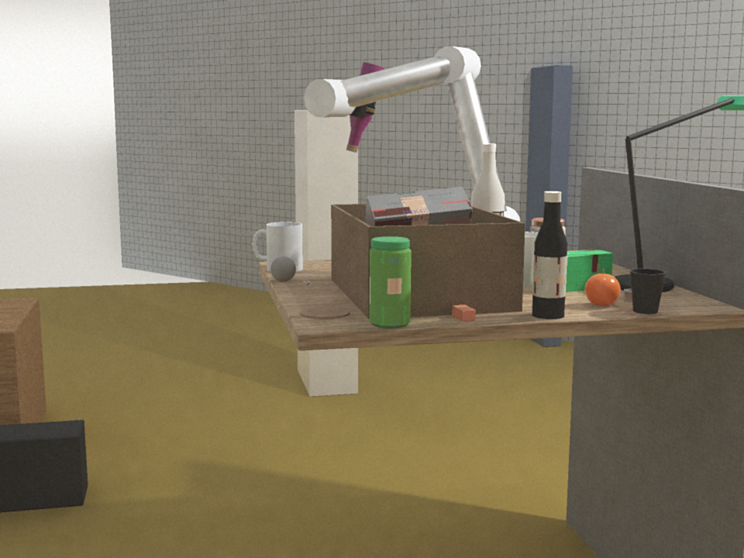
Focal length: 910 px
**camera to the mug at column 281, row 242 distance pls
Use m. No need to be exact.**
~2.1 m

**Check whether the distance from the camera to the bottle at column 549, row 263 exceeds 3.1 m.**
no

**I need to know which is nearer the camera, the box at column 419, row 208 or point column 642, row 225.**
the box at column 419, row 208

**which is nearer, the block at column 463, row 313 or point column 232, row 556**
the block at column 463, row 313

